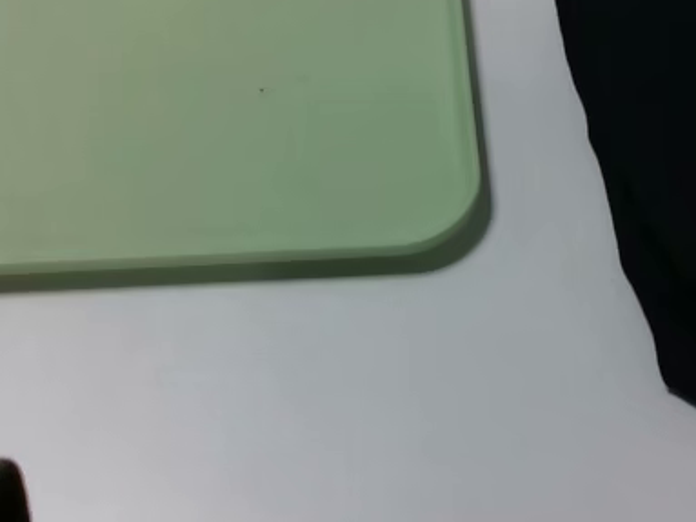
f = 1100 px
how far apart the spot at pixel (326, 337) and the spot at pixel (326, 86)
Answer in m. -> Just about 0.11 meters.
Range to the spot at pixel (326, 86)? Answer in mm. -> Estimated at 437 millimeters.
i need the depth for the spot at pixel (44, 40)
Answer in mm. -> 455 millimeters, roughly.
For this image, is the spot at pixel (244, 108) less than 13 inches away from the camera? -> Nope
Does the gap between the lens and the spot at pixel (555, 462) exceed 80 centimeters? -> Nope
